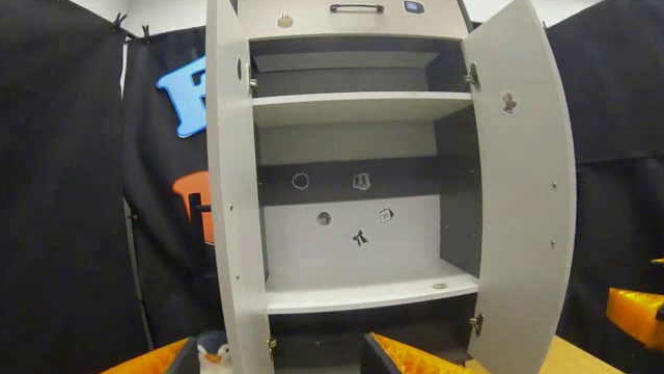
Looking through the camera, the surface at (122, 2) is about 133.6cm away.
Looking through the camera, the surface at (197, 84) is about 111.2cm away.
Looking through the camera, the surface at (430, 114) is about 81.6cm away.
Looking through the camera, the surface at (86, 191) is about 80.7cm away.
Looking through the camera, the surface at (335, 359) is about 63.4cm away.
